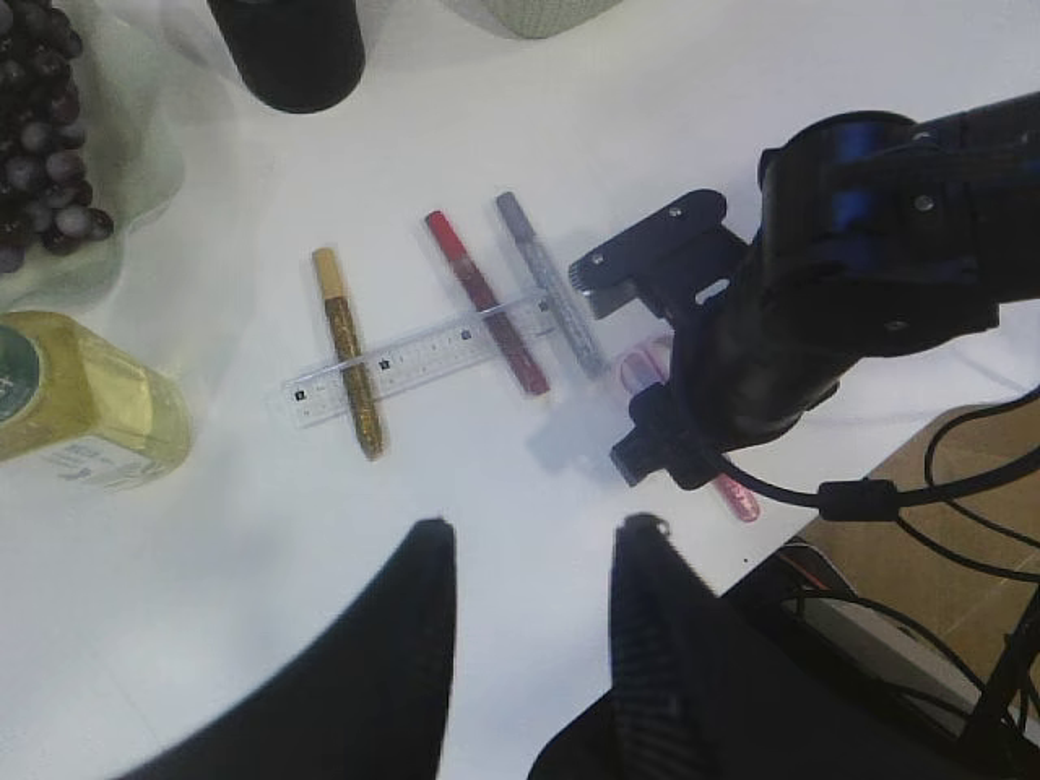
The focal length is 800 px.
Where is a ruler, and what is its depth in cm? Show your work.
Pixel: (460, 342)
Edge pixels: (288, 406), (552, 310)
Size in the image = √((552 − 288)² + (406 − 310)²) = 281 px
Real size ≈ 16.5 cm
Depth = focal length × real size ÷ size in the image = 800 × 16.5 ÷ 281 = 47.0 cm
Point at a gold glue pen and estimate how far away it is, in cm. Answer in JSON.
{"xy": [330, 280], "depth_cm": 47.5}
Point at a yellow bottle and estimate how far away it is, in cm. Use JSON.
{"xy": [91, 418], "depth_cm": 33.4}
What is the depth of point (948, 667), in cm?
63.2
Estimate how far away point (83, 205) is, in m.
0.451
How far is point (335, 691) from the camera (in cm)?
7.5
